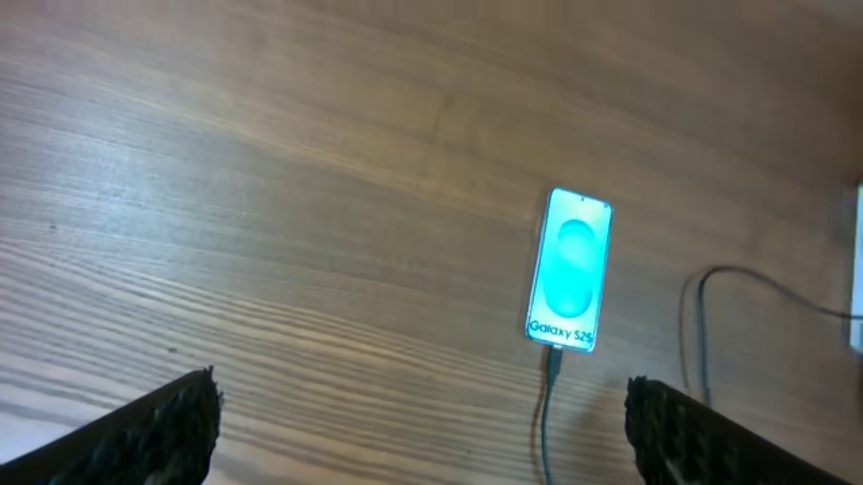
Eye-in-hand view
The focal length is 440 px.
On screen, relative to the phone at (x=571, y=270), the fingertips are lower.
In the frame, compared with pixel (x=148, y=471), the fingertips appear higher.
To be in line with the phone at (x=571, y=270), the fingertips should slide 0.131 metres right.
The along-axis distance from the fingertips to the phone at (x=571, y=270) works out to 0.288 metres.
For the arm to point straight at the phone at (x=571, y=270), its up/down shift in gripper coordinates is 0.131 metres down.
